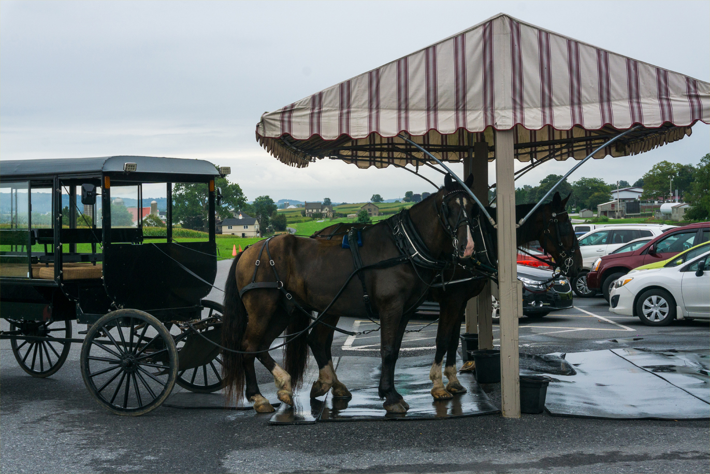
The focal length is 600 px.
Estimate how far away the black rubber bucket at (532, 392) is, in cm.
575.4
